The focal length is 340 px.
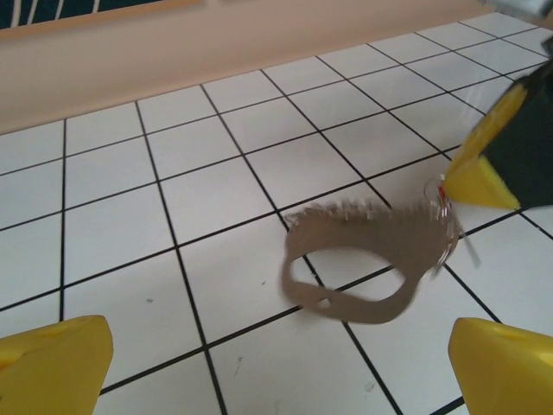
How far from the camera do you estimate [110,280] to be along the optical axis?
29.0cm

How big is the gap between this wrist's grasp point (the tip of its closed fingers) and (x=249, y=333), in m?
0.17

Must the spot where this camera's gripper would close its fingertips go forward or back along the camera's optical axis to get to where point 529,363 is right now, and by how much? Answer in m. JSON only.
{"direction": "back", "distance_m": 0.027}

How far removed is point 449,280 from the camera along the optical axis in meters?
0.27

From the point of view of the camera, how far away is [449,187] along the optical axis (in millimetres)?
193

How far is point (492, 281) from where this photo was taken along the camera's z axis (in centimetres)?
26.6

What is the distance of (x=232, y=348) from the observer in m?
0.24

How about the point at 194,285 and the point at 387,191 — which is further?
the point at 387,191

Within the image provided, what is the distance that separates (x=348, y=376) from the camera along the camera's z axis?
8.88 inches

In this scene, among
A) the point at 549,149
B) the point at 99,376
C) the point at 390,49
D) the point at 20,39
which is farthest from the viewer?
the point at 390,49

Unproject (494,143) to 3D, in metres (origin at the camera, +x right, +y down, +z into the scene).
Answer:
(0.104, -0.031, 0.160)

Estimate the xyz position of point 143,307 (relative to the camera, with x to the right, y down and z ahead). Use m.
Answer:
(-0.104, 0.078, 0.270)

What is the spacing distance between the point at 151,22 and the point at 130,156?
0.695ft

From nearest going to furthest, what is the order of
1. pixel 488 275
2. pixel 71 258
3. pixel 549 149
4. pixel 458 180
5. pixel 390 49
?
pixel 549 149 → pixel 458 180 → pixel 488 275 → pixel 71 258 → pixel 390 49

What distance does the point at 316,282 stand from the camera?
0.28m

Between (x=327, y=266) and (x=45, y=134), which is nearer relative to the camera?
(x=327, y=266)

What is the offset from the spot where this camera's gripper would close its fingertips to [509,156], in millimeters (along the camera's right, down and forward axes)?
(109, -59, 66)

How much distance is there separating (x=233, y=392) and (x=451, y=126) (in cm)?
37.7

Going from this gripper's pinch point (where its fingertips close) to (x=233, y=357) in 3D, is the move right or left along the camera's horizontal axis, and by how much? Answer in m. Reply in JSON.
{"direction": "left", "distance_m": 0.030}

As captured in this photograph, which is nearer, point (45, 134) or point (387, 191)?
point (387, 191)

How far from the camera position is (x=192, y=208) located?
13.49 inches

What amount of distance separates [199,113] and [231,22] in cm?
16.8

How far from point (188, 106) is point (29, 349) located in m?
0.45

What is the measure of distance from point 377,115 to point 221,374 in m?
0.35

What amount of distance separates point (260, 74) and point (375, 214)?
32.9 centimetres

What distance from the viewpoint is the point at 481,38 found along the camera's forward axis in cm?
58.1

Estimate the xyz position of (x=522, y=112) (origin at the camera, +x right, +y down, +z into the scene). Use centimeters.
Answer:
(10.9, -4.3, 14.9)
